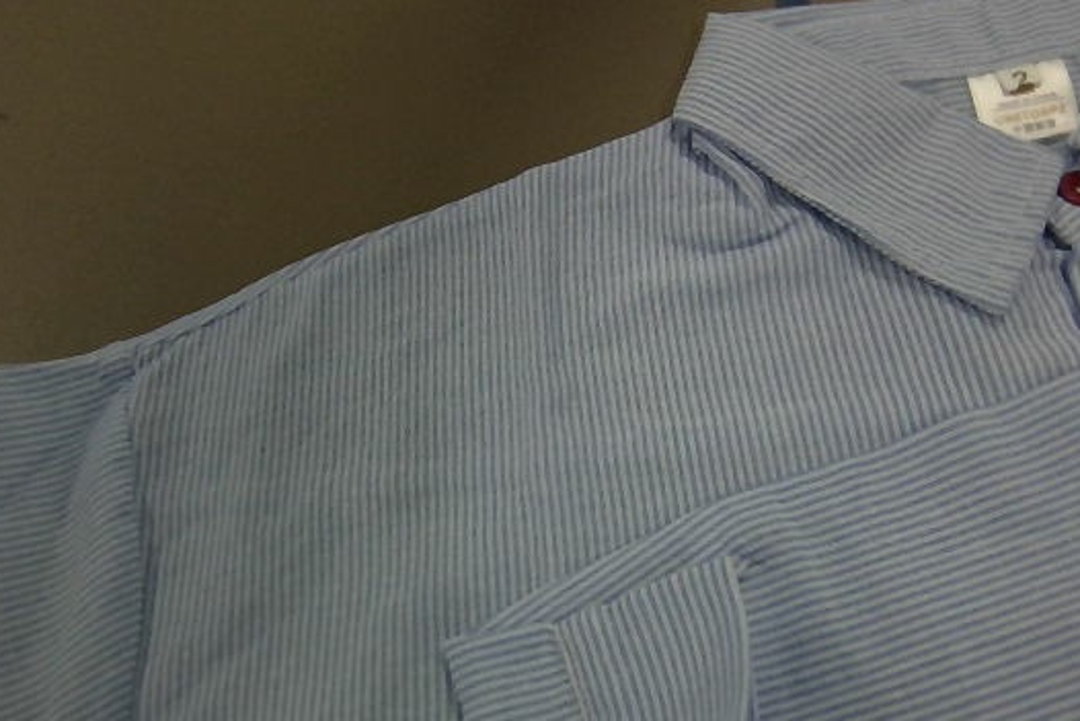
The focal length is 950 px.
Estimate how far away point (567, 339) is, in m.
0.259
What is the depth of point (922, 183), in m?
0.258
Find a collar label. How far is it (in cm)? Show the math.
Location: (1025, 99)
Edge pixels: (978, 112), (1074, 93)
Span in pixels = sqrt((1074 - 978)^2 + (112 - 93)^2) = 98 px
Physical span ≈ 2.6 cm
Distance from the camera = focal length * physical span / span in pixels = 950 * 2.6 / 98 = 25.2 cm
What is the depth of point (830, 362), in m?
0.243
